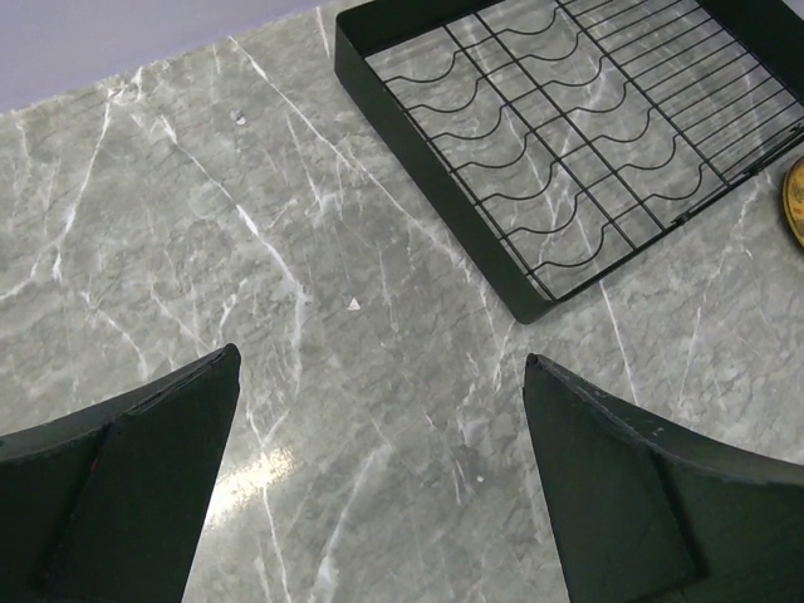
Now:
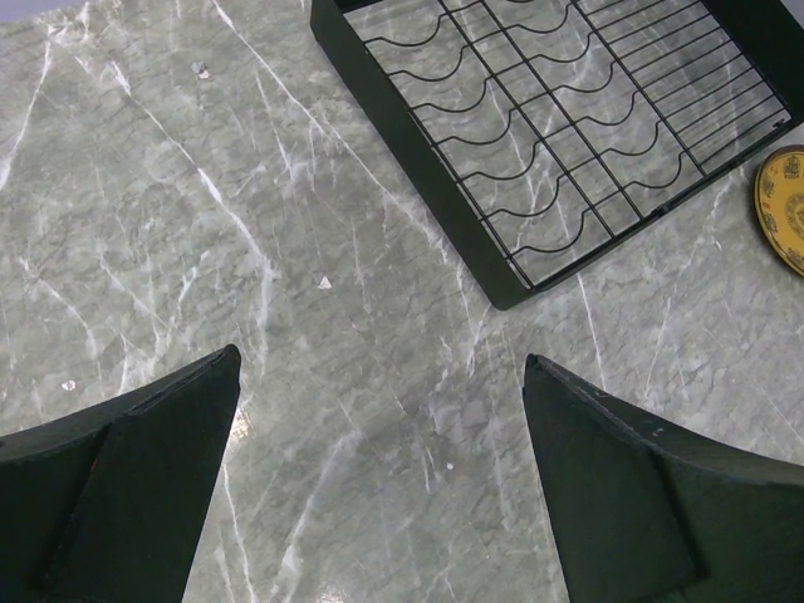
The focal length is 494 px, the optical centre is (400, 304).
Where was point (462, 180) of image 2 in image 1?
[482, 202]
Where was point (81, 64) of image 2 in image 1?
[134, 120]
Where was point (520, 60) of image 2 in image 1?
[534, 87]
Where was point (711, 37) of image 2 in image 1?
[727, 50]
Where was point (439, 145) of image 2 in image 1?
[457, 171]
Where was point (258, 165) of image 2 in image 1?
[290, 199]
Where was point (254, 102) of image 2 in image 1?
[285, 142]
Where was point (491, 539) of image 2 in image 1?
[525, 553]
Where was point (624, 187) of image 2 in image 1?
[644, 200]
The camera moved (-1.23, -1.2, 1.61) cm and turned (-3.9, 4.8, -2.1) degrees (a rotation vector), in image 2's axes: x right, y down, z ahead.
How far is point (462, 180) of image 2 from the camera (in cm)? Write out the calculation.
Same point in image 1: (482, 202)
Lens distortion: small
With the camera's turn undone = (482, 202) rotated by (3.9, -4.8, 2.1) degrees = (445, 170)
Disparity in x = 445 − 462 = -17 px
Pixels from centre = 445 − 400 = 45 px
Depth = (focal length × move right − pixels from centre × move ahead) / disparity = (494 × (-1.23) − 45 × 1.61) / (-17) = (-607.62 − 72.45) / (-17) = -680.07 / (-17) = 40.0 cm
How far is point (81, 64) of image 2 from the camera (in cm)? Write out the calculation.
Same point in image 1: (134, 120)
Lens distortion: small
With the camera's turn undone = (134, 120) rotated by (3.9, -4.8, 2.1) degrees = (77, 59)
Disparity in y = 59 − 64 = -5 px, too small to triangulate
Estimated depth ≈ 36.7 cm
